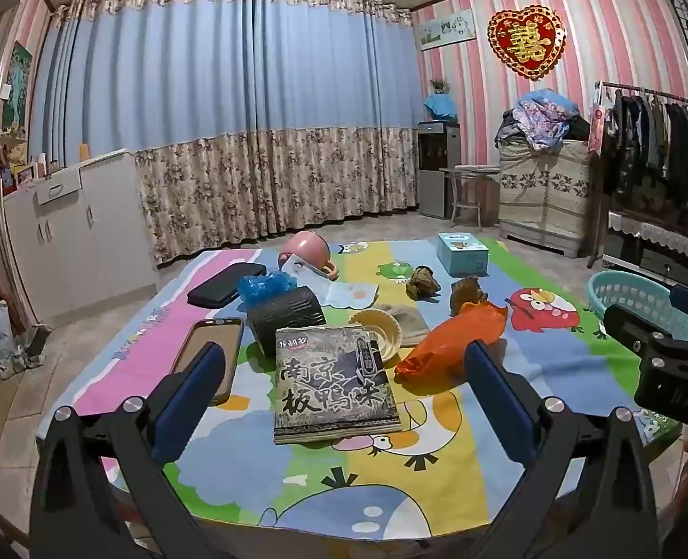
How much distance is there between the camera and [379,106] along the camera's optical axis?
8.520 ft

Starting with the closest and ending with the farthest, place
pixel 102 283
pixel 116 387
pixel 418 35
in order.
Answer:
pixel 116 387, pixel 102 283, pixel 418 35

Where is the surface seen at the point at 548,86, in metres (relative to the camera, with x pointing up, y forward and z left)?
(1.643, 1.628, -1.797)

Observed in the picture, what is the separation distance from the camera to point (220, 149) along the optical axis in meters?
2.007

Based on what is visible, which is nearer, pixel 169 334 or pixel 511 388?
pixel 511 388

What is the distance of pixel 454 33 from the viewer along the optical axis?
2.092m

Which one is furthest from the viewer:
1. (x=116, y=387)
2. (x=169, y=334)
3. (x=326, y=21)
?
(x=326, y=21)

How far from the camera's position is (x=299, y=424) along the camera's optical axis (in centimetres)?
20.1

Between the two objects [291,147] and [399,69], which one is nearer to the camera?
[291,147]

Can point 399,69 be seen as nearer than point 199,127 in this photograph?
No

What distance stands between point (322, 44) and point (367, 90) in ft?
2.214

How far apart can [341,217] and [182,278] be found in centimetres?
245.4

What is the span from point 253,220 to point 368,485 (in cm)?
244.3

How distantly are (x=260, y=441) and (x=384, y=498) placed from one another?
0.342ft

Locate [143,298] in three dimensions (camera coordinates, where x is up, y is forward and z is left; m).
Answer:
(-0.138, 1.521, 1.269)

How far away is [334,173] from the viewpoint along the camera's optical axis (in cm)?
265.7

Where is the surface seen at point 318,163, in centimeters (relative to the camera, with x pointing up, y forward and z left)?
(106.7, 253.5, 23.9)

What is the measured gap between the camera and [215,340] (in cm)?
33.5

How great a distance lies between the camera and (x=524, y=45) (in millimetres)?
1590

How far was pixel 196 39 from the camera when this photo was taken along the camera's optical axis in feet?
4.956

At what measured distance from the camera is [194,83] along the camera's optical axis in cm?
168.0

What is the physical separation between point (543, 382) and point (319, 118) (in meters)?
2.700
